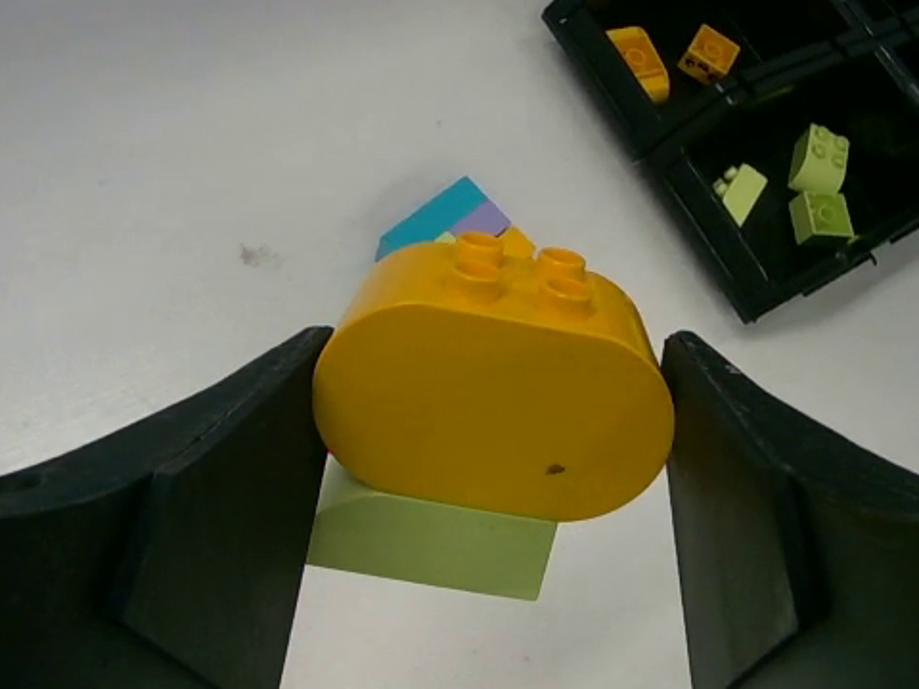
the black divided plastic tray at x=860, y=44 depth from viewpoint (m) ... 0.485
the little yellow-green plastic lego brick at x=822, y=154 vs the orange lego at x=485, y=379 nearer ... orange lego
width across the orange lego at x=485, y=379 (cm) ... 5.7
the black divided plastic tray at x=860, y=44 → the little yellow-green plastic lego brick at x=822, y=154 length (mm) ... 74
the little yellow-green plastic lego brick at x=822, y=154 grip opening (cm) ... 3.7
